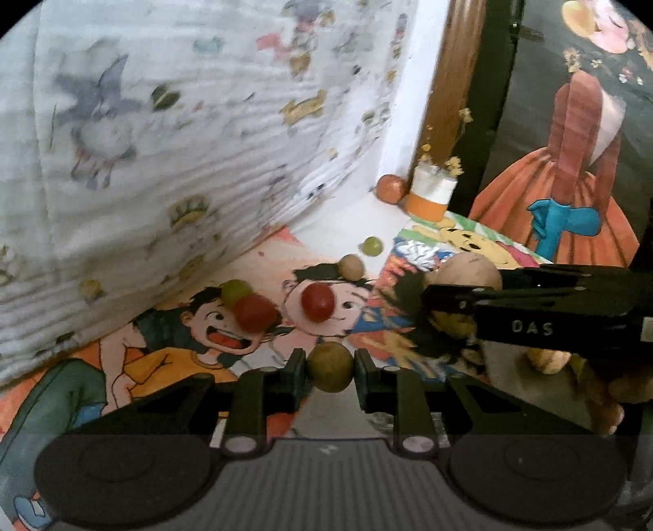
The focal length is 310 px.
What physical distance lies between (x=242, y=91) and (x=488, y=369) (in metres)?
0.286

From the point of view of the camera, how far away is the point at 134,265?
151 millimetres

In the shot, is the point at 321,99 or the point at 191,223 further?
the point at 321,99

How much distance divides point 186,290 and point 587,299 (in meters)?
0.276

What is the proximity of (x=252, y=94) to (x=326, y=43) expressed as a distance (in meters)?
0.105

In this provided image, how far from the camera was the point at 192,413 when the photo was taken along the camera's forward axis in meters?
0.070

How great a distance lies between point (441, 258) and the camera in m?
0.417

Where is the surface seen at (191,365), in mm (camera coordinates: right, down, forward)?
(-93, 55, 184)

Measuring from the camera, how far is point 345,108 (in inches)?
13.35

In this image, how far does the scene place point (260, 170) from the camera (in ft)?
0.748

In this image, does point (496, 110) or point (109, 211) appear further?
point (496, 110)

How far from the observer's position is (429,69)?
512mm

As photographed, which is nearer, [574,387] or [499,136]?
[574,387]

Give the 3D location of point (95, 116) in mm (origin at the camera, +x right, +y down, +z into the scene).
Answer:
(-109, -78, 93)

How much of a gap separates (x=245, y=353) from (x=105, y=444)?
0.530ft

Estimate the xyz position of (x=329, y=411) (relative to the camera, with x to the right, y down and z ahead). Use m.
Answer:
(0.000, 0.079, 0.175)

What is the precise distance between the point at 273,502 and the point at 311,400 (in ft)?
0.463

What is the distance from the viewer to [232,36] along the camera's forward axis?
13.2 cm

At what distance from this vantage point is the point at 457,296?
0.176 metres

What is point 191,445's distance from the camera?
0.180ft

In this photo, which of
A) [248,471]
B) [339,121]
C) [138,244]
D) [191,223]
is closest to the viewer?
[248,471]

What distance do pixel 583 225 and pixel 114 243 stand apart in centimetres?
103.8

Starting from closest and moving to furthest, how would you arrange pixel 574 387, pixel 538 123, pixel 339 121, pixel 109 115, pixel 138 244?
pixel 109 115
pixel 138 244
pixel 574 387
pixel 339 121
pixel 538 123
